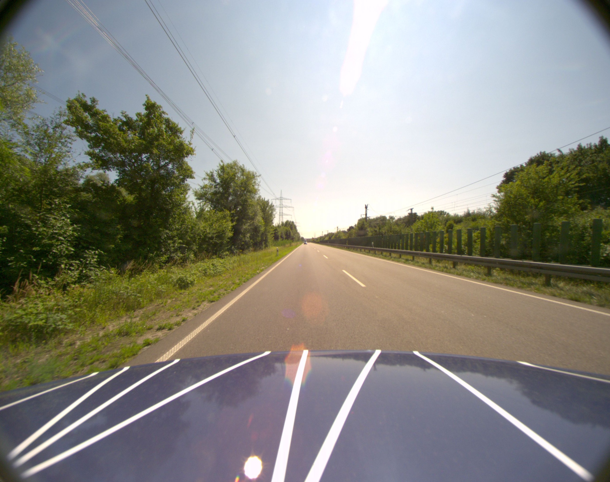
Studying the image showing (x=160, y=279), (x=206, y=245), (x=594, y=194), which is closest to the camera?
(x=160, y=279)

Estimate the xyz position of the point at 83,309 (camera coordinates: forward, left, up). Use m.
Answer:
(4.56, 4.75, -1.41)

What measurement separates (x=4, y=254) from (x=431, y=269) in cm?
1553

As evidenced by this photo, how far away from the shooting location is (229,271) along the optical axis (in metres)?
11.7

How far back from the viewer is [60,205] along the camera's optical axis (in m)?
8.03

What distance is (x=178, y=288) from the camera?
7.26 metres

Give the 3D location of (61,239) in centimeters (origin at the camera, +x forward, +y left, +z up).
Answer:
(644, 737, 10)

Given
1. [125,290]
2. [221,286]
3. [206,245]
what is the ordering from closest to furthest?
1. [125,290]
2. [221,286]
3. [206,245]

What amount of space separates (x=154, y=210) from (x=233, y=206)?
43.7ft

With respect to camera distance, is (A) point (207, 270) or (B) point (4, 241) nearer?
(B) point (4, 241)

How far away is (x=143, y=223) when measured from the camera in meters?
11.8

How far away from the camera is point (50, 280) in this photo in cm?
637

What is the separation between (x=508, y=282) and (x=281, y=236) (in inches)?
2269

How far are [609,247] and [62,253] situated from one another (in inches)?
701

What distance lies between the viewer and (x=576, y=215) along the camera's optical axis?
8858mm

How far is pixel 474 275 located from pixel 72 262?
48.5 ft

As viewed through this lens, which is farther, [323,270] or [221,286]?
[323,270]

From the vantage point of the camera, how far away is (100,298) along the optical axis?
4687mm

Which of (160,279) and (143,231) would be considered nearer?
(160,279)

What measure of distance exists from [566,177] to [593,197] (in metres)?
36.5

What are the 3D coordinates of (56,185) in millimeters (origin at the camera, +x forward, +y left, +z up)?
(7036, 8208, 1897)

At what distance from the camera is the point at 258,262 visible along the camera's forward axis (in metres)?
16.3

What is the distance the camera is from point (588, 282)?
16.9ft
